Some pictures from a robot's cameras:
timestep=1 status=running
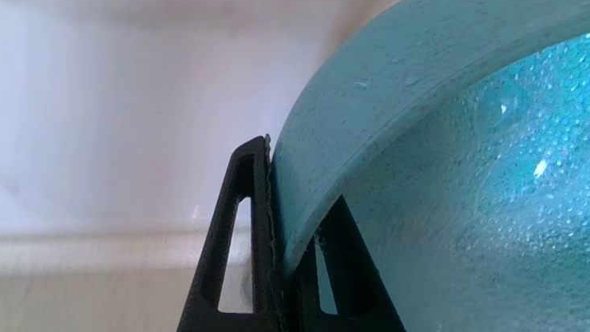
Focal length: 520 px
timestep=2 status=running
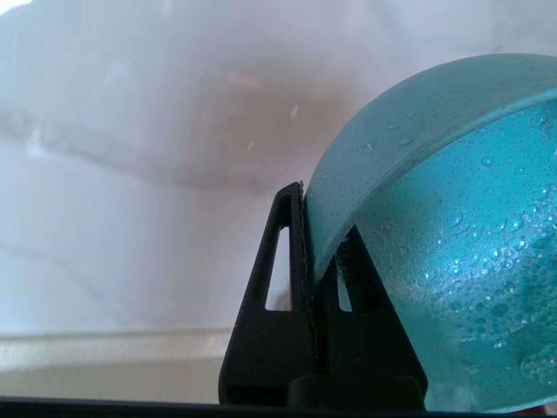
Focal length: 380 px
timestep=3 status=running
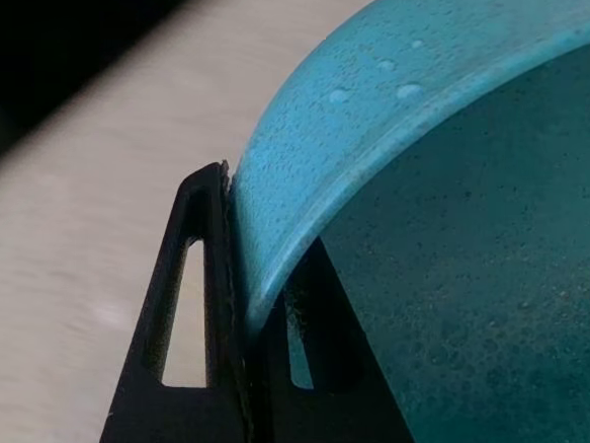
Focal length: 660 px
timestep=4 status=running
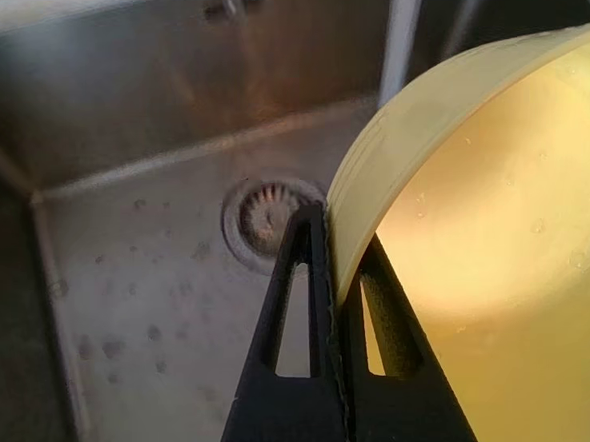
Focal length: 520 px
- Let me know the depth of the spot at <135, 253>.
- 49.6 centimeters
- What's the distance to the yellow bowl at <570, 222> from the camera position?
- 17.9 centimeters
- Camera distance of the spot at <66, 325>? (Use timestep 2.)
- 43.2 centimeters
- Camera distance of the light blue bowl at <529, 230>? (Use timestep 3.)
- 18.7 centimeters
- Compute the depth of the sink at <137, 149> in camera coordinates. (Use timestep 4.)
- 50.7 centimeters
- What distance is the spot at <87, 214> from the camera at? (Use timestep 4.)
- 50.6 centimeters
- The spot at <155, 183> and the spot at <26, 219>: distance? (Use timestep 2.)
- 12.9 centimeters
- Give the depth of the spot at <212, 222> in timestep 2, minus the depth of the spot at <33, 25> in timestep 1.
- 10.6 centimeters
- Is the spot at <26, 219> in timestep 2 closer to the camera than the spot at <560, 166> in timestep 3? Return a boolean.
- false
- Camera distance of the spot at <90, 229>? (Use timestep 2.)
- 38.6 centimeters
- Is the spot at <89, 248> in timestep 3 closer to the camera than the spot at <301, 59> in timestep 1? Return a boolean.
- true
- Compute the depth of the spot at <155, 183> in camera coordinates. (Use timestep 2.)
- 38.5 centimeters
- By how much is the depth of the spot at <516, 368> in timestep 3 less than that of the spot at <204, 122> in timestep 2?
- 17.7 centimeters
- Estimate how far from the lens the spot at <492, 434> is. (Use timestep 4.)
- 16.4 centimeters
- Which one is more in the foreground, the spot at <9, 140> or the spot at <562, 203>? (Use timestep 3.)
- the spot at <562, 203>
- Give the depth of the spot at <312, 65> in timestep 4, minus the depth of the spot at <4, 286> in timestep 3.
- 18.2 centimeters
